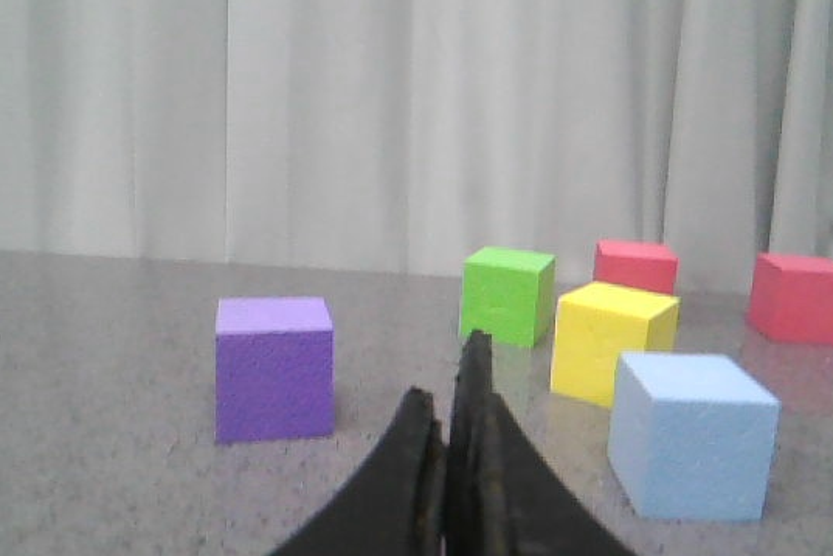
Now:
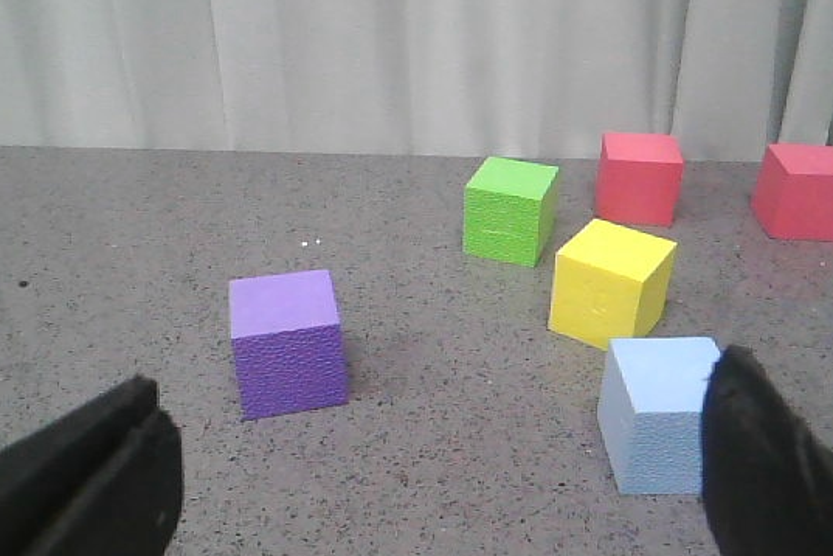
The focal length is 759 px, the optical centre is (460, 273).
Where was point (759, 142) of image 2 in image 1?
[747, 271]
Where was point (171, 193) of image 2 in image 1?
[162, 285]
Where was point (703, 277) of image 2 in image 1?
hidden
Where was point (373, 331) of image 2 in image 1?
[363, 385]
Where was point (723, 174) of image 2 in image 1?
[715, 298]
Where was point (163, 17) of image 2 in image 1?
[179, 129]
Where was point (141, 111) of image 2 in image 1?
[143, 218]
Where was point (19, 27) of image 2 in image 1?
[39, 133]
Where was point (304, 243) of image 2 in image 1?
hidden
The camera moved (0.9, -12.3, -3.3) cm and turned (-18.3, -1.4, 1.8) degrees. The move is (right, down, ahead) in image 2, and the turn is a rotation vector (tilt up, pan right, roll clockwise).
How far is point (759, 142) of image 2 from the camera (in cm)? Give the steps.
In image 1: (747, 271)
Lens distortion: small
With the camera's turn undone = (747, 271) rotated by (18.3, 1.4, -1.8) degrees = (781, 8)
Shift in y = 8 - 142 = -134 px
Pixels from centre = 8 - 273 = -265 px
Depth = (focal length * move down - pixels from centre * move ahead) / shift = (759 * (-12.3) - (-265) * (-3.3)) / (-134) = (-9335.7 - 874.5) / (-134) = -10210.2 / (-134) = 76.2 cm
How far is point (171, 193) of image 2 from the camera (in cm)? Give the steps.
In image 1: (162, 285)
Lens distortion: small
With the camera's turn undone = (162, 285) rotated by (18.3, 1.4, -1.8) degrees = (167, 46)
Shift in y = 46 - 193 = -147 px
Pixels from centre = 46 - 273 = -227 px
Depth = (focal length * move down - pixels from centre * move ahead) / shift = (759 * (-12.3) - (-227) * (-3.3)) / (-147) = (-9335.7 - 749.1) / (-147) = -10084.8 / (-147) = 68.6 cm
